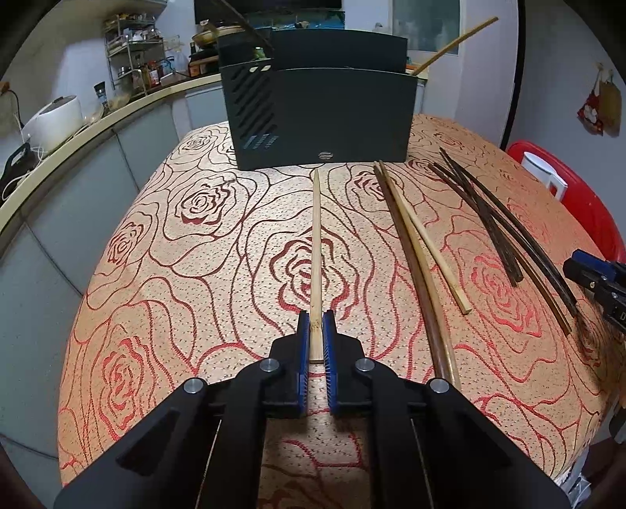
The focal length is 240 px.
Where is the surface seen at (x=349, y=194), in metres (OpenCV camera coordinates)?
(0.034, -0.060, 0.217)

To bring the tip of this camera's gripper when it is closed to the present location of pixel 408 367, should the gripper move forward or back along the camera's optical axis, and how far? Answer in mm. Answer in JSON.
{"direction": "back", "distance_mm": 19}

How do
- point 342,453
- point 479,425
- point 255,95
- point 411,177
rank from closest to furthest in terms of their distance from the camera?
point 479,425, point 342,453, point 255,95, point 411,177

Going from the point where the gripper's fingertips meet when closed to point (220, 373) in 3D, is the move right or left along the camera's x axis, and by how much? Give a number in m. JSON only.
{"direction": "left", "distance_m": 0.049}

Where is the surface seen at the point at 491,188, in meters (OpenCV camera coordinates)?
(0.232, -0.093, 0.239)

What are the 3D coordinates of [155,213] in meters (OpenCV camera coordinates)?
(-0.167, -0.049, 0.214)

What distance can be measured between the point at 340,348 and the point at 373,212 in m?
0.136

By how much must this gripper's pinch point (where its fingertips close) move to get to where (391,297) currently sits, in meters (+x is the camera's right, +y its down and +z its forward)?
(0.048, -0.012, 0.011)

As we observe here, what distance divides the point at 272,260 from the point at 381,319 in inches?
3.21

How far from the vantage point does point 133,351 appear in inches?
4.50

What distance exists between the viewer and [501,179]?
10.22 inches

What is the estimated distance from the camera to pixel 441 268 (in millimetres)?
154

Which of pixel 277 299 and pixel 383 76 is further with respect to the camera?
pixel 383 76

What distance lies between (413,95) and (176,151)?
1.238 ft

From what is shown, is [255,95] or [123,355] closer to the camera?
[123,355]

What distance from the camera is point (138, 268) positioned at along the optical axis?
16.2cm

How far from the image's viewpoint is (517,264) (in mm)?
150

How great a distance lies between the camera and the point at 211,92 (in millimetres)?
802

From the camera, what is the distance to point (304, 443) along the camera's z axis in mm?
88

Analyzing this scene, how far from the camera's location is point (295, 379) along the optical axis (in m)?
0.075

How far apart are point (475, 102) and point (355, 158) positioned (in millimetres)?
877

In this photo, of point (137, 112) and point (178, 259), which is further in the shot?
point (137, 112)

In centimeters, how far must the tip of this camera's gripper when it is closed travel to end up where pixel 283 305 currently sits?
2.1

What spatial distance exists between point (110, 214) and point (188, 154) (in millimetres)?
443

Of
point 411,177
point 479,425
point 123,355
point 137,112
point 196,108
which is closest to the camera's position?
point 479,425

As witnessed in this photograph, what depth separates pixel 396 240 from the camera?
176 mm

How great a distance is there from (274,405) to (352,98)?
259mm
